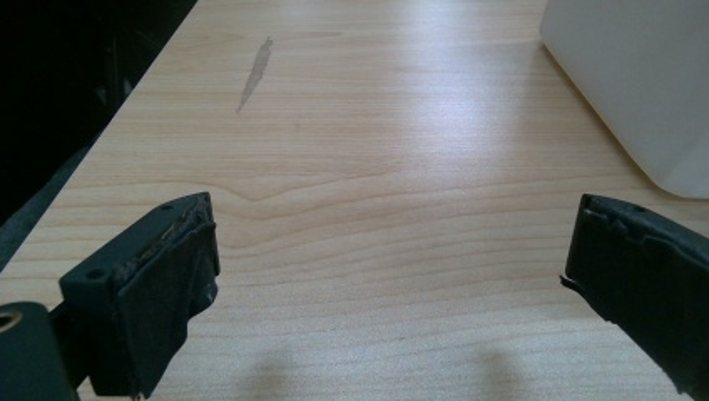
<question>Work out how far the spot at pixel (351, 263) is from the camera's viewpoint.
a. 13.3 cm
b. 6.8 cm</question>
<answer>a. 13.3 cm</answer>
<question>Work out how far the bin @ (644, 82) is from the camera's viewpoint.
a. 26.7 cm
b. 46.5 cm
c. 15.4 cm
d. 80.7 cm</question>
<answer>c. 15.4 cm</answer>
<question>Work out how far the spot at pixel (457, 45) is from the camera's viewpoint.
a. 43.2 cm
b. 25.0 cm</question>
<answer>b. 25.0 cm</answer>
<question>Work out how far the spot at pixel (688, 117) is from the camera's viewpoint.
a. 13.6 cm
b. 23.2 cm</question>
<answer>a. 13.6 cm</answer>
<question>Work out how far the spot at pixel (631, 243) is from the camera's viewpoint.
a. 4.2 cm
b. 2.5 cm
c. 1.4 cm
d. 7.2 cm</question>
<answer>d. 7.2 cm</answer>
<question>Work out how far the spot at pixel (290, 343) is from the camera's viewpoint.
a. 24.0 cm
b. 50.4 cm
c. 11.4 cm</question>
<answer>c. 11.4 cm</answer>
